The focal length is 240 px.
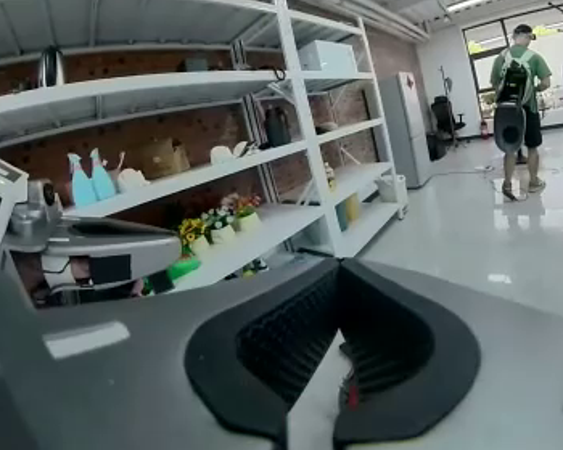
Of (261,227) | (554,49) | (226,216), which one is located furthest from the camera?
(554,49)

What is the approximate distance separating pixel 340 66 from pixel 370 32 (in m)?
2.389

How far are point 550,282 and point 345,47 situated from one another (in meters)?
2.113

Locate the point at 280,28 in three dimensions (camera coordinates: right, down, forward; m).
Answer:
(-0.063, -1.097, 1.099)

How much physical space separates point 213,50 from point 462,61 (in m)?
5.026

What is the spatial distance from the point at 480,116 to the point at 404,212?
379.5 centimetres

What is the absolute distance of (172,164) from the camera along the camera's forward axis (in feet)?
3.893

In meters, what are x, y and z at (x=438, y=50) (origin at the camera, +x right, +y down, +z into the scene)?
(3.265, -3.633, 3.520)

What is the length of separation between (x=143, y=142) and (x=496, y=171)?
3.618 metres

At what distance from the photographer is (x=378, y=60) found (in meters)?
2.976

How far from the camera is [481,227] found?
151.6cm

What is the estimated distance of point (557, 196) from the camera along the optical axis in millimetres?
1276

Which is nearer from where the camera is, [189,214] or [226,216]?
[226,216]

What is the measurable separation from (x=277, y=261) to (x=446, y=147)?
4.327 metres

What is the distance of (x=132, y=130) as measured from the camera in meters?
1.347

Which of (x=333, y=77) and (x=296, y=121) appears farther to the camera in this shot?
(x=296, y=121)

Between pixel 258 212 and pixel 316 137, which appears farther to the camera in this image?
pixel 258 212

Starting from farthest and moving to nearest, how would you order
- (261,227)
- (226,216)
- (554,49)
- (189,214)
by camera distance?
(554,49)
(189,214)
(261,227)
(226,216)

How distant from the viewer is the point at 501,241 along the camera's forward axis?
1.282m

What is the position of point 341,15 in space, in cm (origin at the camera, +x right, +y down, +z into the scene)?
(66.3, -270.7, 231.7)

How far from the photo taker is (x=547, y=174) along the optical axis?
63.42 inches

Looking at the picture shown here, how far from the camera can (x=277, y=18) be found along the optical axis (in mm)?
1073

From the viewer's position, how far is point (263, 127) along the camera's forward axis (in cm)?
178.3
